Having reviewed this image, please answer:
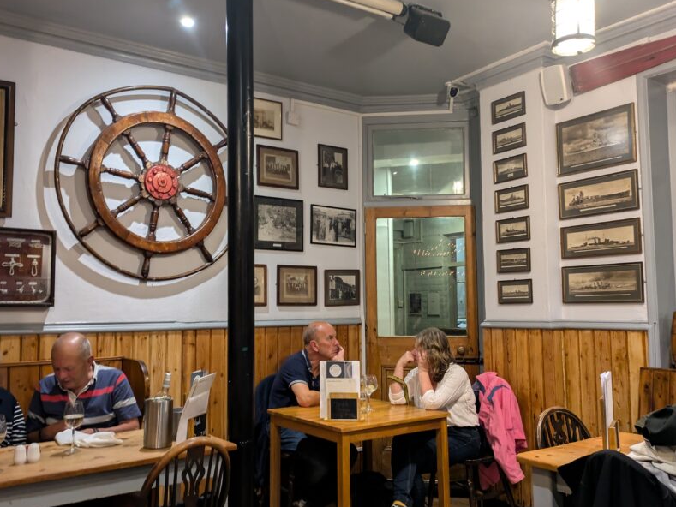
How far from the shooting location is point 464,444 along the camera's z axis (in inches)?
153

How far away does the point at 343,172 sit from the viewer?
5.21 metres

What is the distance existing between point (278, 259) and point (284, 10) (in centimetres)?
177

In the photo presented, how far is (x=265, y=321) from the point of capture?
4.71m

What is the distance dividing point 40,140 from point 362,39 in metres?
2.06

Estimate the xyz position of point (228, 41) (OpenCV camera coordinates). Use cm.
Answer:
(-58, -112, 346)

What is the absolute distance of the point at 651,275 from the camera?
387 centimetres

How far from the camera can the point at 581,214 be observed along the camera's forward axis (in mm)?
4195

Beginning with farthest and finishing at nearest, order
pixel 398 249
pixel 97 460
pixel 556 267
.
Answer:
pixel 398 249, pixel 556 267, pixel 97 460

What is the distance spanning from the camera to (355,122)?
17.4 ft

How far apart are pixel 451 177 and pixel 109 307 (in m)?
2.73

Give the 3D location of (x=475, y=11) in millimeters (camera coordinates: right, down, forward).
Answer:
(811, -1424, 3874)

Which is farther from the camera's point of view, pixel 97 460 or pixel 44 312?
pixel 44 312

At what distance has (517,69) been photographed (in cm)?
455

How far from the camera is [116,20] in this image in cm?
389

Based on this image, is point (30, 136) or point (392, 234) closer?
point (30, 136)

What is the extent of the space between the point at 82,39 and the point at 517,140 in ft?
9.51

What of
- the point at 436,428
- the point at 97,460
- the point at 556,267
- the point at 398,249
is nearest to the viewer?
the point at 97,460

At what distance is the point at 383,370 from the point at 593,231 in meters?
1.92

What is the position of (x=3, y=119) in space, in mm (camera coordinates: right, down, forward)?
(-1901, -763, 3753)

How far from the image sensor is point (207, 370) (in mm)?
4366

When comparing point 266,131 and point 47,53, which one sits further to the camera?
point 266,131

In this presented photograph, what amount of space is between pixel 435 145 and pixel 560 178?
1.24 metres
